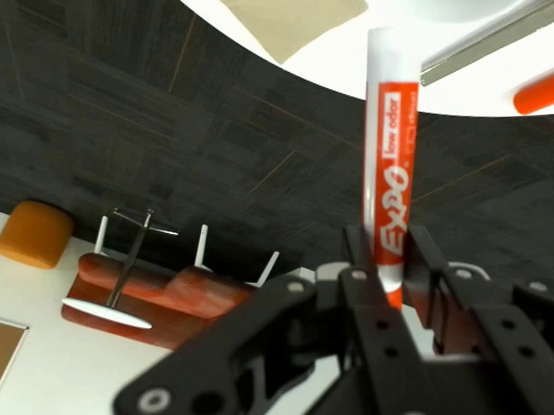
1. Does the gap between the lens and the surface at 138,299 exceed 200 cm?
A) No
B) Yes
B
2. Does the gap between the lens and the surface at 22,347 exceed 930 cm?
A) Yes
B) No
B
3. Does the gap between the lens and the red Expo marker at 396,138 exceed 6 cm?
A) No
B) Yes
B
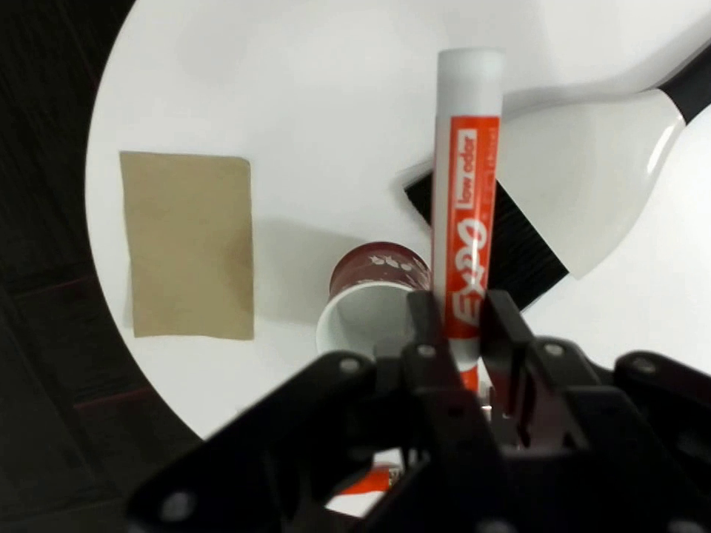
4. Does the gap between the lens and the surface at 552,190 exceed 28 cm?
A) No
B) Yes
B
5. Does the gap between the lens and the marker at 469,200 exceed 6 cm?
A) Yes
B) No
A
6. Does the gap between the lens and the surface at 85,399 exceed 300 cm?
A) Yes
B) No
B
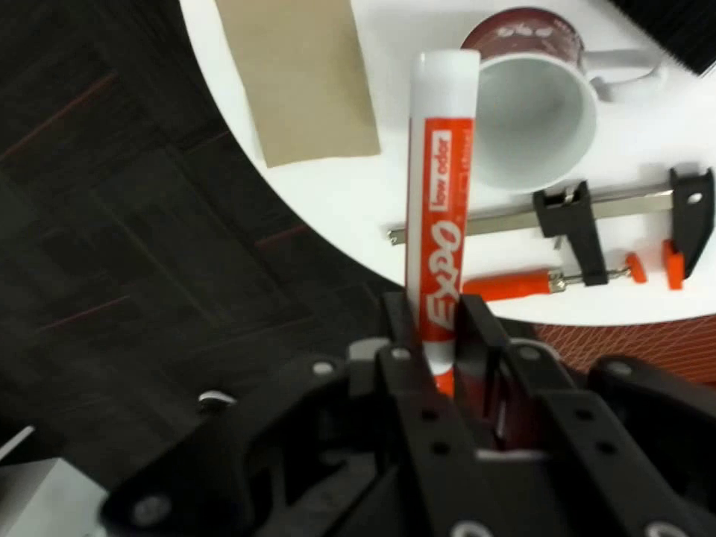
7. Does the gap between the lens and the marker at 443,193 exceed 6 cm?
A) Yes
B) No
A
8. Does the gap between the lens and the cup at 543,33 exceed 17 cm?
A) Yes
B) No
A
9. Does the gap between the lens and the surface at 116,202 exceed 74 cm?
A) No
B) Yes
B
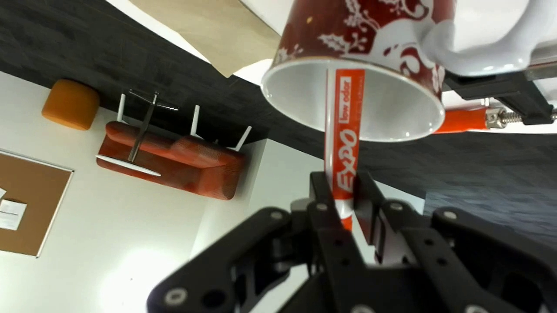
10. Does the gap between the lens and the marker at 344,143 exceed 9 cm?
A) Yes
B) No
A
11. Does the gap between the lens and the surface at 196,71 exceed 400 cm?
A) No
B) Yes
A
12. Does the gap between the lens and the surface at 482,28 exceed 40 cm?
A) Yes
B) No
B
